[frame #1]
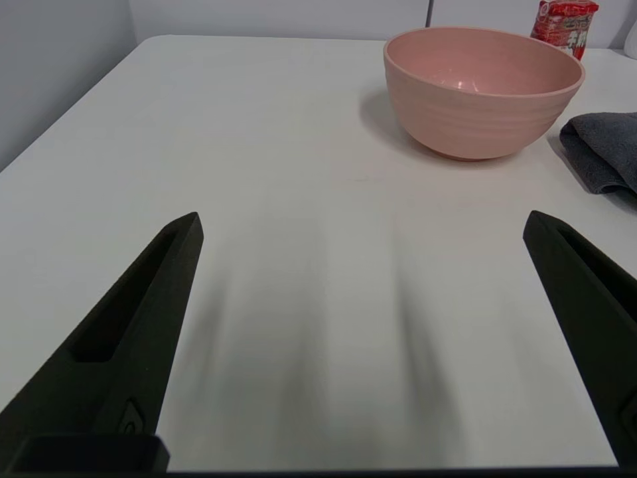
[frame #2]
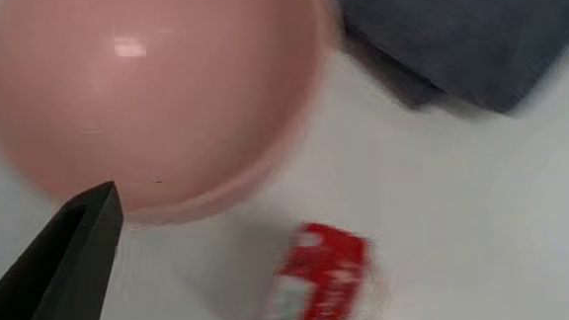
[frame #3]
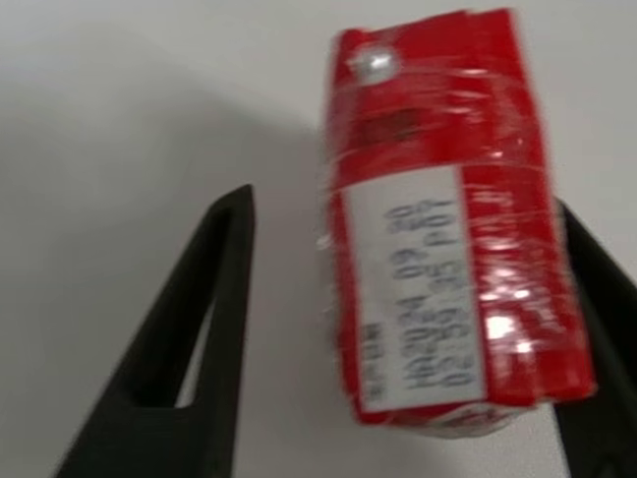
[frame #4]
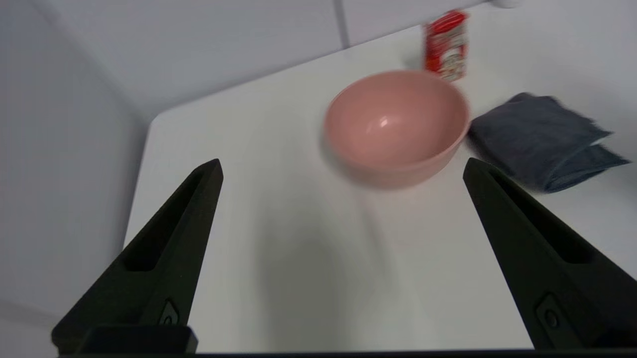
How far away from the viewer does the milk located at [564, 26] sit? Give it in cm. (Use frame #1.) Depth: 39.7 cm.
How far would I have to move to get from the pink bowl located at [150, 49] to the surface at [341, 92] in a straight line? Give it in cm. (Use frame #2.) ~10.0 cm
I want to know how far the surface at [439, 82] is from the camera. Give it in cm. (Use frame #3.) Roughly 8.8 cm.
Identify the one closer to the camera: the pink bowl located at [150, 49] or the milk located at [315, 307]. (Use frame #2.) The milk is the nearer one.
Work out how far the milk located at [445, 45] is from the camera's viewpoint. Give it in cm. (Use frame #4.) Its depth is about 40.0 cm.
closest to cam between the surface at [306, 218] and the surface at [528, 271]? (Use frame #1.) The surface at [528, 271] sits closer.
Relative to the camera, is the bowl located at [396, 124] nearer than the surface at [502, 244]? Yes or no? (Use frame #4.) No
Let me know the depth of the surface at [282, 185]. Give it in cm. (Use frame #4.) Looks like 41.1 cm.
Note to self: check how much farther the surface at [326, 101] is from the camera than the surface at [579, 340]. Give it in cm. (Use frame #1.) 34.2 cm more distance.
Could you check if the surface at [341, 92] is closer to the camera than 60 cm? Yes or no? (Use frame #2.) Yes
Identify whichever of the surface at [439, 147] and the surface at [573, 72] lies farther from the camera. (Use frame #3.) The surface at [573, 72] lies farther out.
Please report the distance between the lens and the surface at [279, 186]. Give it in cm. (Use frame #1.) The surface at [279, 186] sits about 32.2 cm away.
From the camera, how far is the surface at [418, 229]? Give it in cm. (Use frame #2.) That's 29.6 cm.
